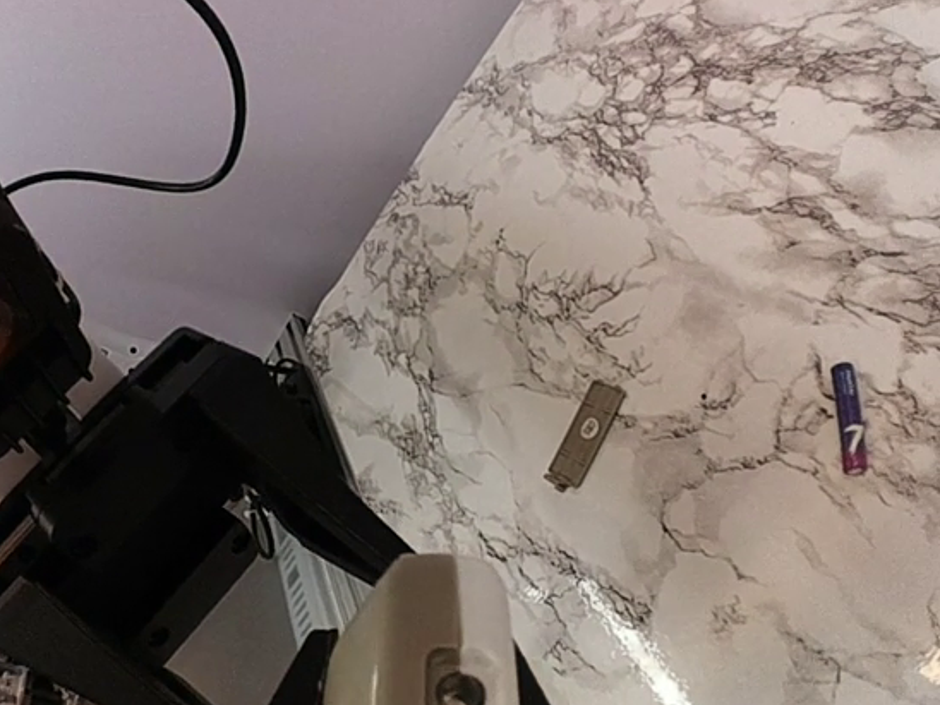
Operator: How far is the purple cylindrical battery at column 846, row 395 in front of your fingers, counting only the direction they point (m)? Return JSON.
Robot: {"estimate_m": 0.090}
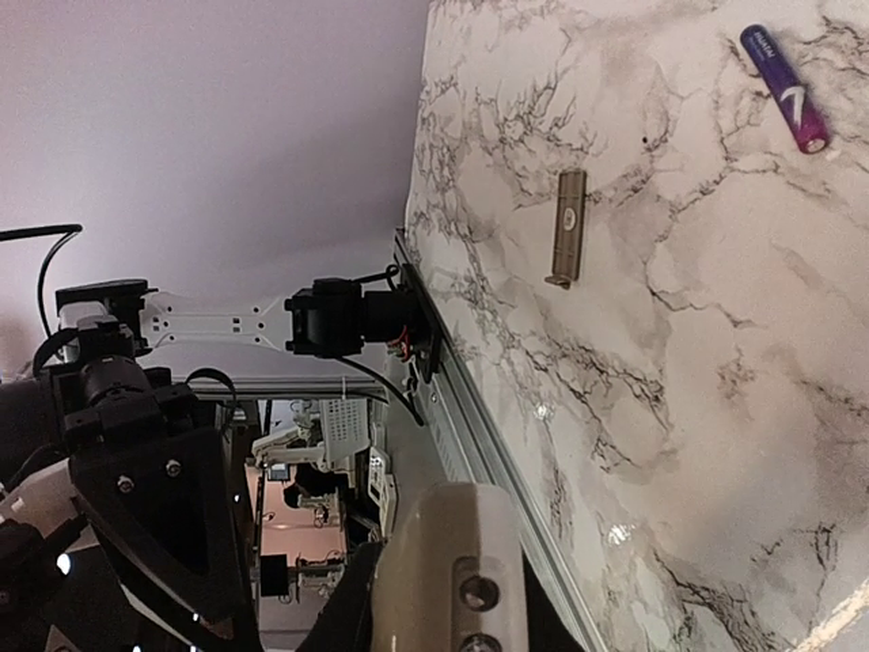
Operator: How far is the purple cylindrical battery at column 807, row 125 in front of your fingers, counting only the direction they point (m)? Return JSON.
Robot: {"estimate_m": 0.039}
